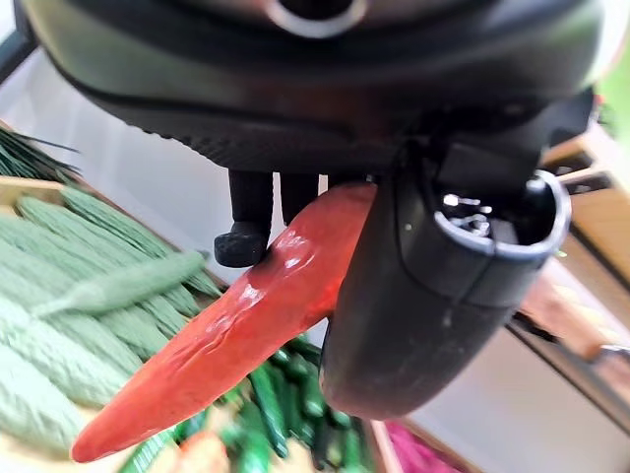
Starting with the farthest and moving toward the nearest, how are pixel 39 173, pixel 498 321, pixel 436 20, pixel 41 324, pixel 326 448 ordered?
pixel 39 173, pixel 326 448, pixel 41 324, pixel 498 321, pixel 436 20

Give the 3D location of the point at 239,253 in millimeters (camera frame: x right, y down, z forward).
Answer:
(-35, 3, 118)

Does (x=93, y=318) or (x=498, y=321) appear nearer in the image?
(x=498, y=321)

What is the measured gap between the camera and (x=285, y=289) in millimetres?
107

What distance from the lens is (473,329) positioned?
63mm

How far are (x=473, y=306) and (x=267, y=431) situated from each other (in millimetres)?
415

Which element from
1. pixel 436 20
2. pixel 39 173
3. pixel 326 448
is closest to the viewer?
pixel 436 20

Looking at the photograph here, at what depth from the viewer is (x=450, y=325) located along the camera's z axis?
2.48 inches

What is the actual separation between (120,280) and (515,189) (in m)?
0.422

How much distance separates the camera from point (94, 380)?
273mm

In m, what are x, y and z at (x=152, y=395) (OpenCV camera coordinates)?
(-0.068, 0.058, 0.116)

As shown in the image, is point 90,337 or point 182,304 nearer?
point 90,337

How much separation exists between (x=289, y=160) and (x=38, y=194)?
626 millimetres

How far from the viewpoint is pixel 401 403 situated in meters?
0.084

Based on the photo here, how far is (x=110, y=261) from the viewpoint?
447mm

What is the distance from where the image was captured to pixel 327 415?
0.491 meters

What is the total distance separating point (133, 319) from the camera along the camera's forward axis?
360 millimetres

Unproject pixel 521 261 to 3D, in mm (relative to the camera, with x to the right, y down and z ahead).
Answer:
(34, 3, 53)

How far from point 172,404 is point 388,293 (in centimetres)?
10.4

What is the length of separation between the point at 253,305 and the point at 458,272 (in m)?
0.077

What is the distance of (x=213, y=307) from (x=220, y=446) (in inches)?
11.49

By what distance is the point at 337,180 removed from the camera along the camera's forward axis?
116 mm

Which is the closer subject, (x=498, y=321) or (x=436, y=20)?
(x=436, y=20)
